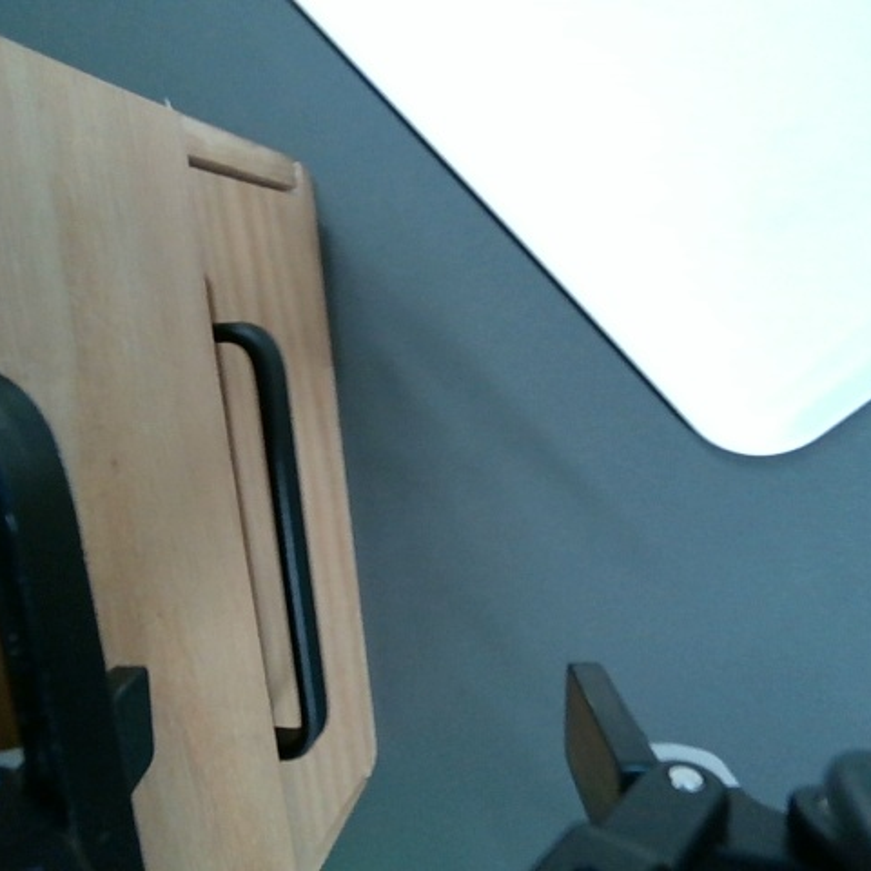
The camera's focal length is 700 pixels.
Left or right: where is the black handle at (293, 743) relative to the jaws? Answer: left
Question for the scene: gripper goes 20 centimeters ahead in its facing direction — is the black handle at (293, 743) still beyond it? Answer: no
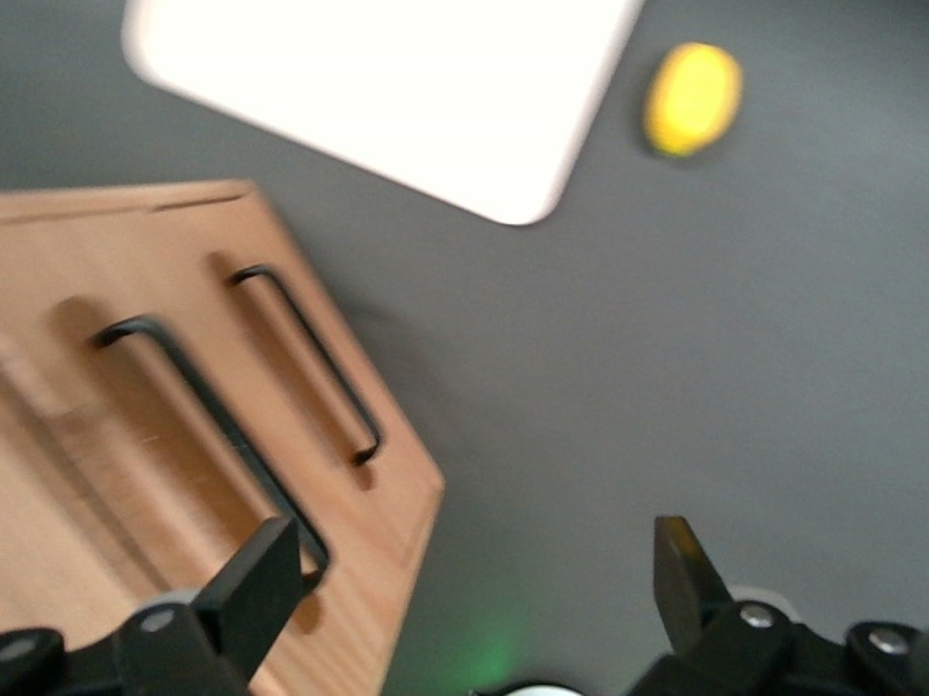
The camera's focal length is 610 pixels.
Left or right: where is the black handle at (148, 326) relative to the jaws? Answer: left
Question for the scene: gripper goes 6 centimeters ahead in its facing direction — is the black handle at (148, 326) still beyond it? Answer: yes
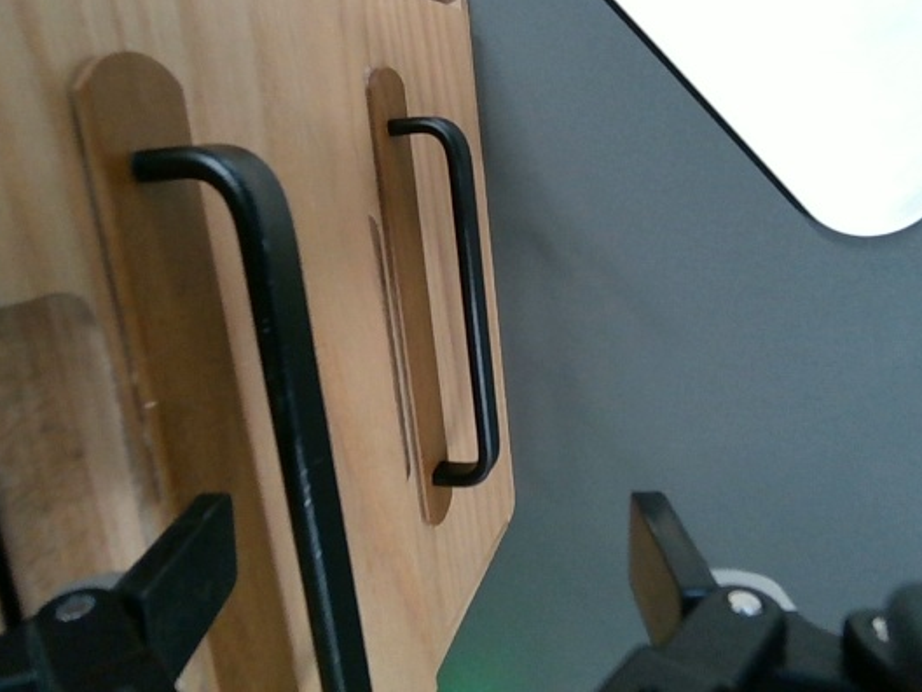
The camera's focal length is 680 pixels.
Question for the scene: gripper goes 30 centimeters ahead in its facing direction — is the black handle at (461, 474) still beyond it? Answer: no
